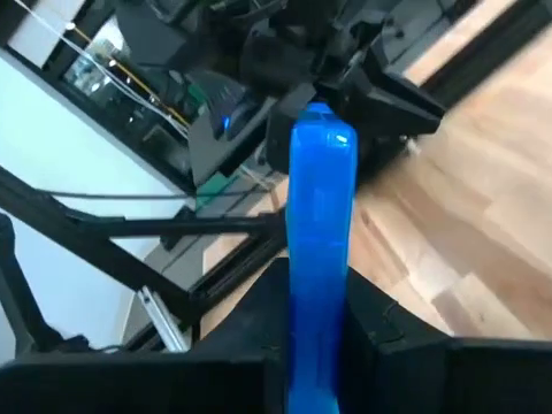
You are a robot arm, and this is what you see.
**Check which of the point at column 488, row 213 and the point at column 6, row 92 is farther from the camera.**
The point at column 6, row 92

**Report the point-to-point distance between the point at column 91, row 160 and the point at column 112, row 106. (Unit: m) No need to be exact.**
0.53m

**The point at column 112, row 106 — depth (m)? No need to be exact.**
3.33m

